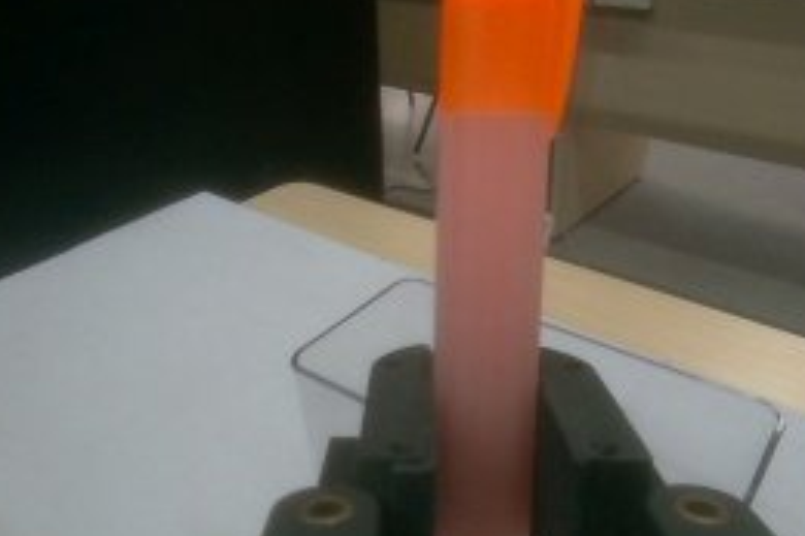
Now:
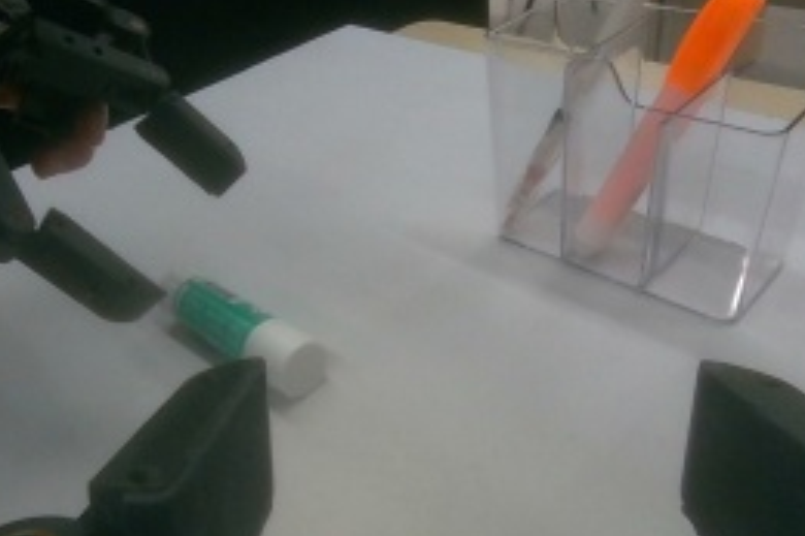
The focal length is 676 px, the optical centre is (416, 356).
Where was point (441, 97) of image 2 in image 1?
[291, 310]
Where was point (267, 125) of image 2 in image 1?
[73, 343]
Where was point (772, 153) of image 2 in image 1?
out of view
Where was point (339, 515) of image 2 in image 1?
out of view
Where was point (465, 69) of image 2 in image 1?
[325, 268]
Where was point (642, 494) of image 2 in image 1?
out of view
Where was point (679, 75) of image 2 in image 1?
hidden
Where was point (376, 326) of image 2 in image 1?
out of view
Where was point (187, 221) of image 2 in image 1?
out of view
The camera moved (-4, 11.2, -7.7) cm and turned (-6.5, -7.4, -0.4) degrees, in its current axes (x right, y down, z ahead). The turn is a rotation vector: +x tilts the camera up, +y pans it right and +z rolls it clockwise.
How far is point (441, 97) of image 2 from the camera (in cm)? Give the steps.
In image 1: (291, 310)
Lens distortion: small
Without the rotation = (291, 310) rotated by (6.5, 7.4, 0.4) degrees = (379, 233)
Disparity in y = 233 − 97 = 136 px
Pixels from centre = 233 − 356 = -123 px
Depth = (focal length × move down − pixels from centre × move ahead) ÷ disparity = (676 × 11.2 − (-123) × (-7.7)) ÷ 136 = (7571.2 − 947.1) ÷ 136 = 6624.1 ÷ 136 = 48.7 cm
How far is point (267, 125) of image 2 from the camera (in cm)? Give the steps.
In image 1: (73, 343)
Lens distortion: small
Without the rotation = (73, 343) rotated by (6.5, 7.4, 0.4) degrees = (175, 266)
Disparity in y = 266 − 125 = 141 px
Pixels from centre = 266 − 356 = -90 px
Depth = (focal length × move down − pixels from centre × move ahead) ÷ disparity = (676 × 11.2 − (-90) × (-7.7)) ÷ 141 = (7571.2 − 693) ÷ 141 = 6878.2 ÷ 141 = 48.8 cm
